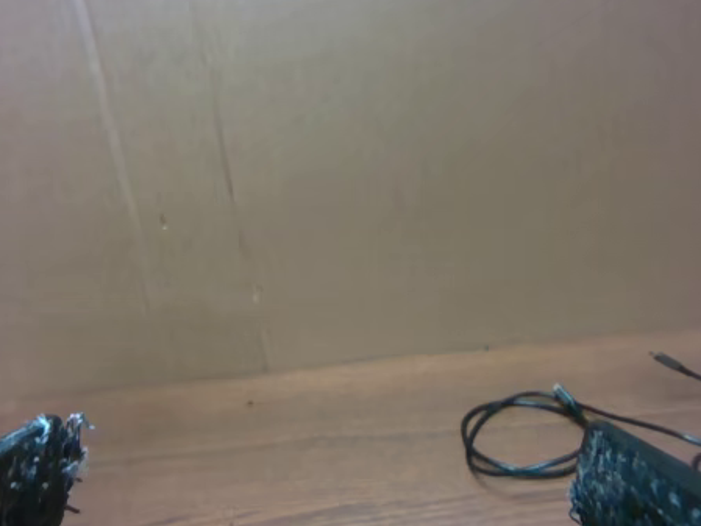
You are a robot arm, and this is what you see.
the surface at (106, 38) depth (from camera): 0.586 m.
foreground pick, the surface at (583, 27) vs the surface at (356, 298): The surface at (583, 27).
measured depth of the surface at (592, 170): 0.606 m.
